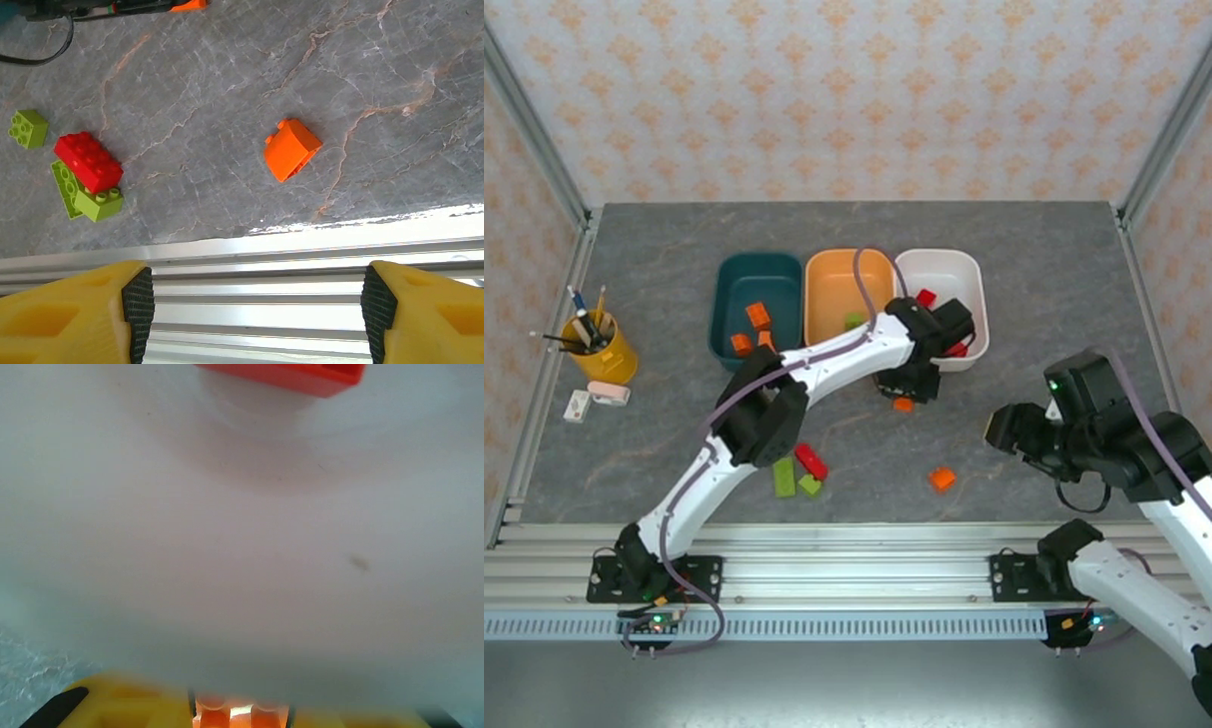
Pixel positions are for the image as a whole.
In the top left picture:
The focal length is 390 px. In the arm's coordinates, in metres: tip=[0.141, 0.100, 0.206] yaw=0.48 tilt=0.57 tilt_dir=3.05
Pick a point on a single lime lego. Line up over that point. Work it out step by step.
Single lime lego: pixel (29, 128)
Where the gripper would land: (394, 141)
Gap right in the image ≈ -0.366 m
Gap up in the image ≈ -0.011 m, after correcting for the viewing angle (in raw pixels, the point is above the landing spot)
Image right, in the arm's axes = (cos(yaw), sin(yaw)) = (cos(0.48), sin(0.48)) = (0.887, 0.462)
Image up, in the arm's axes = (-sin(yaw), cos(yaw)) = (-0.462, 0.887)
Move = gap right × image right + gap up × image up = -0.366 × (0.887, 0.462) + (-0.011) × (-0.462, 0.887) = (-0.320, -0.179) m
Target = tip + move = (0.141, 0.100) + (-0.320, -0.179) = (-0.179, -0.079) m
Distance to move = √((-0.320)² + (-0.179)²) = 0.367 m
Already lined up (within 0.02 m)? 0.367 ≥ 0.02, so no
